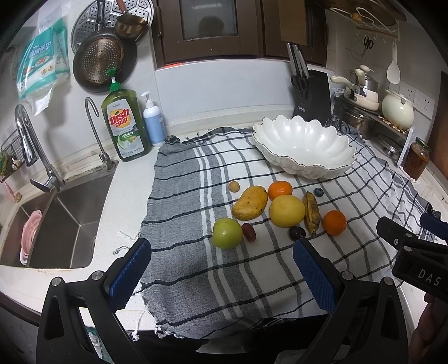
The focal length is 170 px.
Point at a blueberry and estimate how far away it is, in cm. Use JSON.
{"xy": [318, 192], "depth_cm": 32.1}
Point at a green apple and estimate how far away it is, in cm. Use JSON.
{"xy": [227, 233], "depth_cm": 23.9}
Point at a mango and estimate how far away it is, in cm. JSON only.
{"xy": [250, 202], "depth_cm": 29.0}
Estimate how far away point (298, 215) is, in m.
0.254
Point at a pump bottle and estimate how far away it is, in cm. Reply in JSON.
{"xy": [153, 123], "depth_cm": 47.7}
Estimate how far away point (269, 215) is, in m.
0.305
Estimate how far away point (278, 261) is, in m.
0.240
